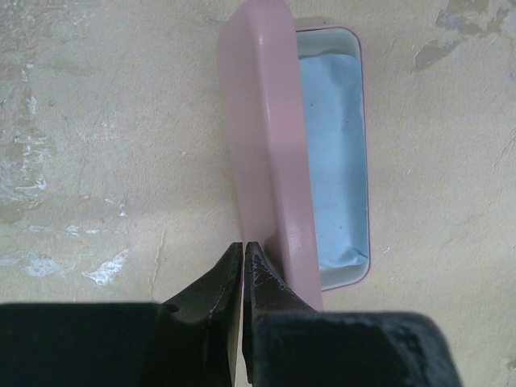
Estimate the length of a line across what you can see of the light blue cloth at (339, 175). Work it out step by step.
Physical span ≈ 13.6 cm
Endpoints: (329, 54), (348, 265)
Span in the image = √((348 − 329)² + (265 − 54)²) = 212 px
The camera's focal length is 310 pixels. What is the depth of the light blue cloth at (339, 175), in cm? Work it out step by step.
Distance from the camera = focal length × physical span ÷ span in the image = 310 × 13.6 ÷ 212 = 19.9 cm
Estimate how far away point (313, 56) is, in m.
0.182
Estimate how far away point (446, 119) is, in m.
0.212
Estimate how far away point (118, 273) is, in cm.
19.7
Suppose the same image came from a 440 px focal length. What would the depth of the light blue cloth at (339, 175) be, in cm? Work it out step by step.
Distance from the camera = focal length × physical span ÷ span in the image = 440 × 13.6 ÷ 212 = 28.2 cm
